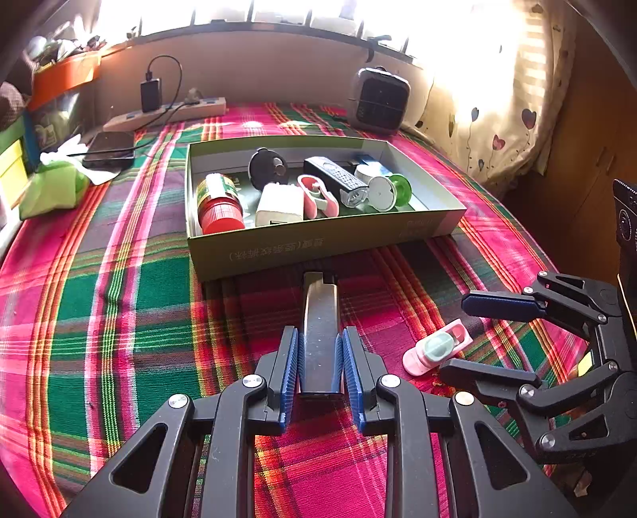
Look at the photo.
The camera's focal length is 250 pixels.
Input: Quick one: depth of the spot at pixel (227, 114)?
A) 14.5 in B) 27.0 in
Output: A
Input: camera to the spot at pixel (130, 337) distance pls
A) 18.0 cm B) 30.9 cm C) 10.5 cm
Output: C
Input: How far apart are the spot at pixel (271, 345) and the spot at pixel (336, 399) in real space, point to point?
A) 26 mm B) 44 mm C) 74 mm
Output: B
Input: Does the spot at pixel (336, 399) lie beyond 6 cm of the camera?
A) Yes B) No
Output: A
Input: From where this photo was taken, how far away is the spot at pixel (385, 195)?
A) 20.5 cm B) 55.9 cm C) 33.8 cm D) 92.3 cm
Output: A
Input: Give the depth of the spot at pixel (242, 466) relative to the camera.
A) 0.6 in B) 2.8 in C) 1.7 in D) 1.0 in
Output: C
